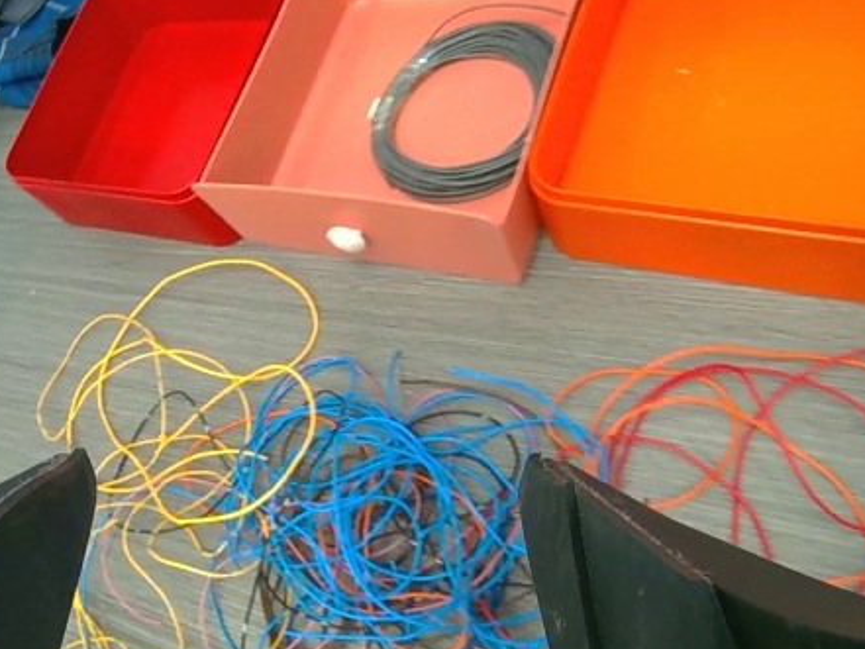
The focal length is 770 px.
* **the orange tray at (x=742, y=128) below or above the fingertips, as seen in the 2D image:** above
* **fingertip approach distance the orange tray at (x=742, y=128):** 10 inches
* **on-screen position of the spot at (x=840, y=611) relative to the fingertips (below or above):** below
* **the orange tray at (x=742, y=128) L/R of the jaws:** right
